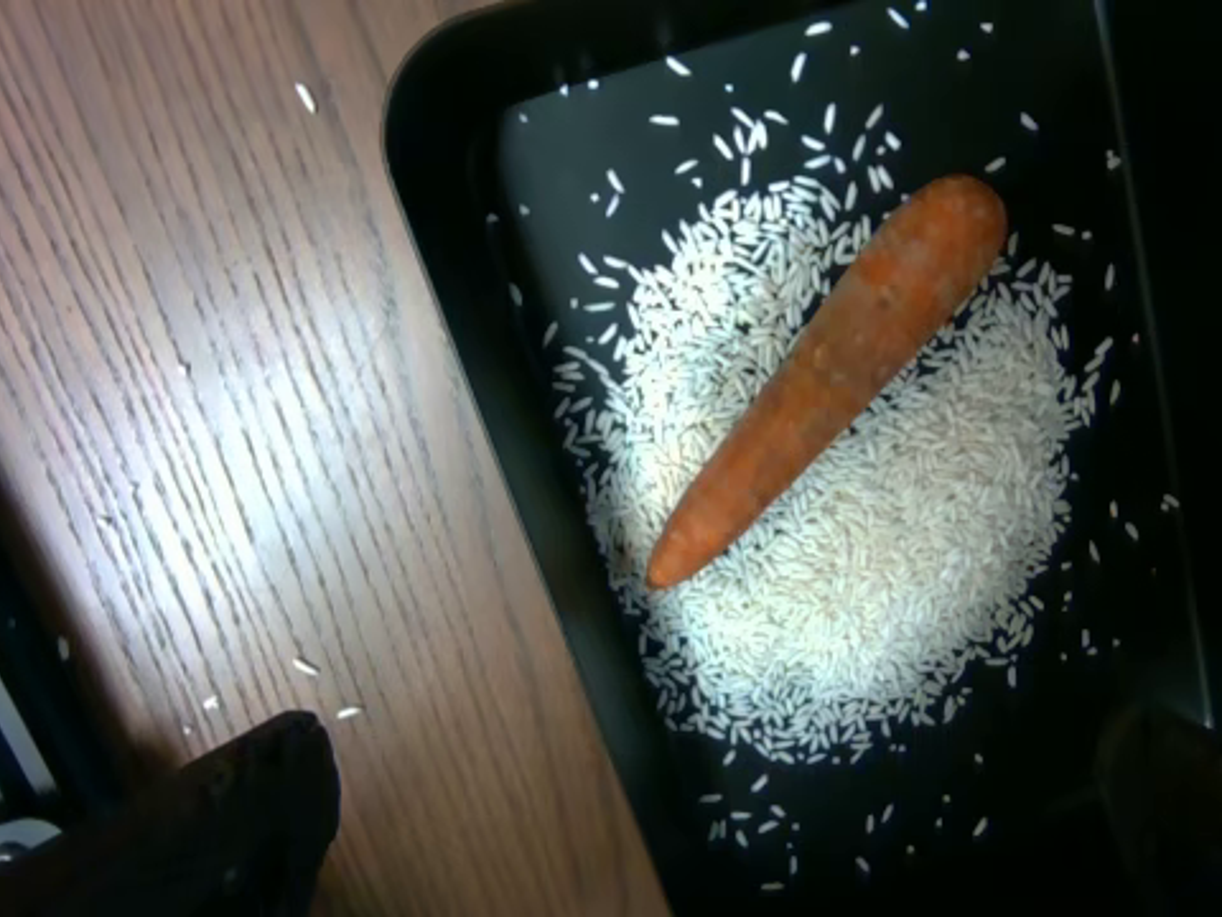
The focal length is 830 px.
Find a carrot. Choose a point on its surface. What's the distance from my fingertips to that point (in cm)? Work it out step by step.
Where the fingertips would meet: pixel (705, 753), depth: about 9.5 cm
Carrot: pixel (915, 276), depth: about 19.3 cm
Forward = object depth - fingertip depth = 19.3 - 9.5 = 9.8 cm
Right of the fingertips: about 4.8 cm
Down from the fingertips: about -7.7 cm
Distance = sqrt(forward^2 + right^2 + down^2) = sqrt(9.8^2 + 4.8^2 + (-7.7)^2) = 13.4 cm
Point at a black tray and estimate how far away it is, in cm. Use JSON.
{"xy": [1134, 75], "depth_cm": 21.0}
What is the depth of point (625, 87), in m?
0.202
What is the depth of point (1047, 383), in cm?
23.1
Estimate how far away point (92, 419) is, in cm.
20.9
